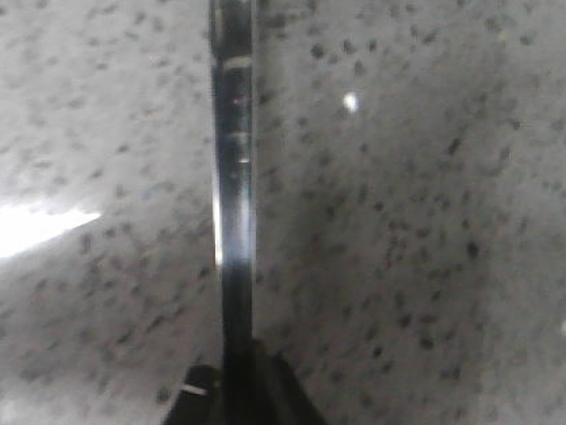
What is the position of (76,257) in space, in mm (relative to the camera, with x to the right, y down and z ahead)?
(-38, 8, 120)

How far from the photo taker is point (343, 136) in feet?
0.402

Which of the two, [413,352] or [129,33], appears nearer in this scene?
[129,33]

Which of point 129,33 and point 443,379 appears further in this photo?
point 443,379

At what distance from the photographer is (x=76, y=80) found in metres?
0.113

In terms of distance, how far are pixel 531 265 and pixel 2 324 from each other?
102 millimetres

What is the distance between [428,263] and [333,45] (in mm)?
45

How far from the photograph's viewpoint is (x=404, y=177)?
126mm

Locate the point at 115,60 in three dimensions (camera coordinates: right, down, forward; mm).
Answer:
(-29, -26, 114)

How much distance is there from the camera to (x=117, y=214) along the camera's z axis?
119 millimetres

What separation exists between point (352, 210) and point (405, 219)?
10 millimetres

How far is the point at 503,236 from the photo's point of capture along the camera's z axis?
13.1cm

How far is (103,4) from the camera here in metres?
0.111

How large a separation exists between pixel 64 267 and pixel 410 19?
0.076m

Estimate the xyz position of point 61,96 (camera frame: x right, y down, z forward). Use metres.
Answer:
(-0.038, -0.020, 0.113)

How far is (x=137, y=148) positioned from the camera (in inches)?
4.62

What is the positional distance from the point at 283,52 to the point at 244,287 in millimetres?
41

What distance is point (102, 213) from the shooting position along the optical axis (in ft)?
0.390

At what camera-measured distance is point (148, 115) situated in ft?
0.382

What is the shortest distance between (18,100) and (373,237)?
0.225 ft

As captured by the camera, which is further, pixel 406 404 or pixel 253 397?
pixel 406 404
